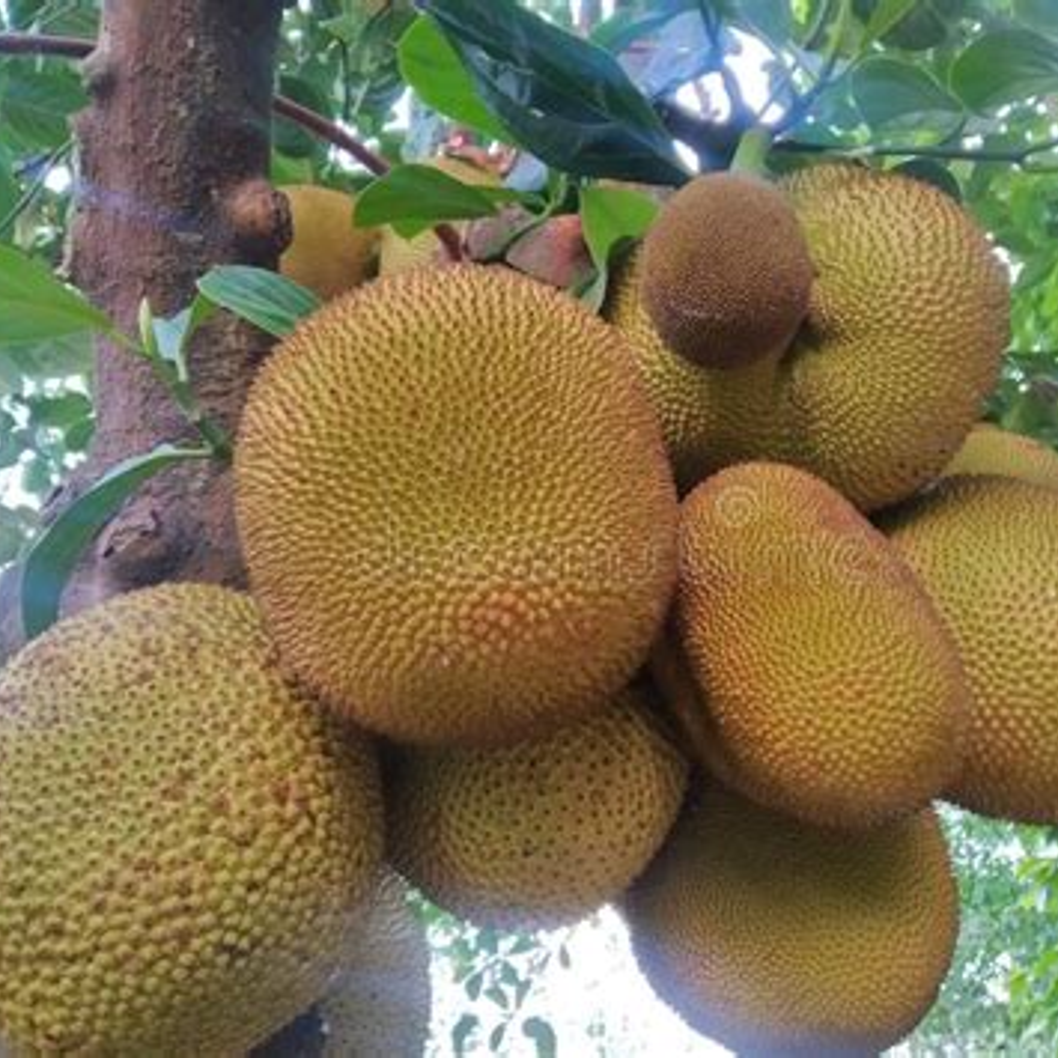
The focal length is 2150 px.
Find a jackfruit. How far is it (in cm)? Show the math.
Pixel: (457, 505)
Endpoints: (397, 278), (517, 737)
Size in pixels = sqrt((517 - 397)^2 + (737 - 278)^2) = 474 px
True size ≈ 25.1 cm
Depth = focal length * true size / size in pixels = 2150 * 25.1 / 474 = 113.9 cm
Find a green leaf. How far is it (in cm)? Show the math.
Pixel: (81, 531)
Endpoints: (22, 627), (165, 445)
Size in pixels = sqrt((165 - 22)^2 + (627 - 445)^2) = 231 px
True size ≈ 13.7 cm
Depth = focal length * true size / size in pixels = 2150 * 13.7 / 231 = 127.5 cm
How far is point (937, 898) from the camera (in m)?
1.309
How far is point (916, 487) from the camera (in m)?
1.370
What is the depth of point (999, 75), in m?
1.454
